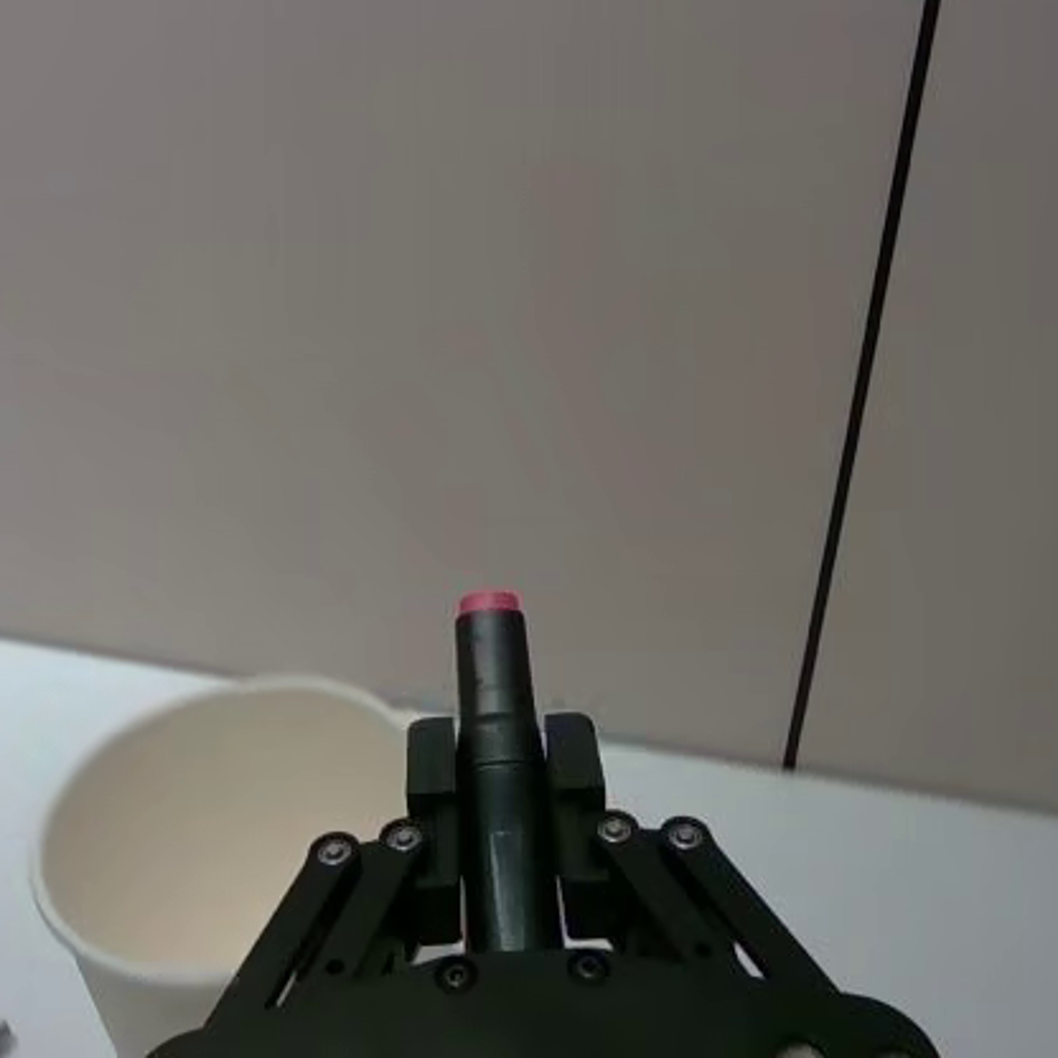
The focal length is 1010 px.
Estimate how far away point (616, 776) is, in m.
0.399
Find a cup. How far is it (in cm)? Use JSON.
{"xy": [174, 840], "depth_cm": 26.5}
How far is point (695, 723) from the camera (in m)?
0.416
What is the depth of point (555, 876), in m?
0.144
